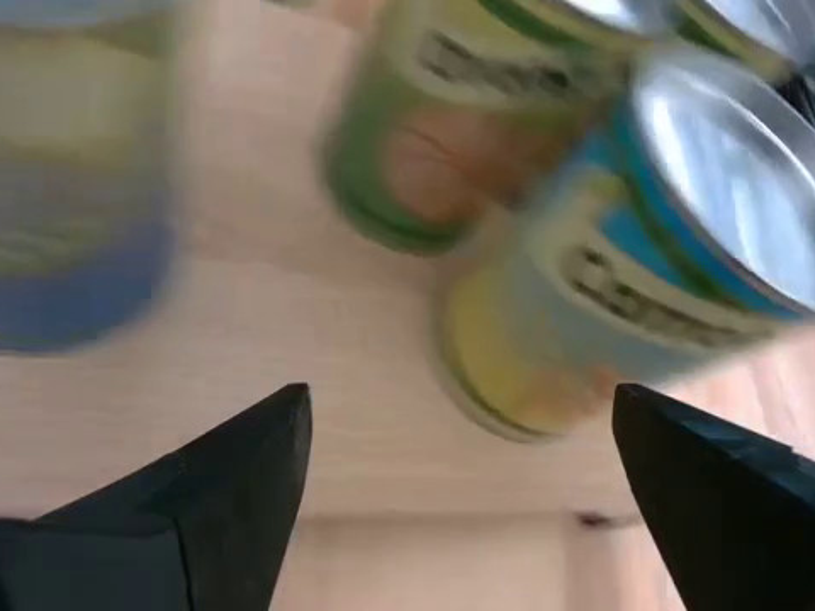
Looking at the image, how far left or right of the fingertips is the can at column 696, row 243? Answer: Right 4.2 centimetres
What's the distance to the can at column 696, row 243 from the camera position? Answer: 10.3 centimetres
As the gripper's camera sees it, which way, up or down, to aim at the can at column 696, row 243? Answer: Up
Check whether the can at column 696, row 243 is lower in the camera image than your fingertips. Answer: No
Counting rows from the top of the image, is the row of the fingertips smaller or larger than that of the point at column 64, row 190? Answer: Larger
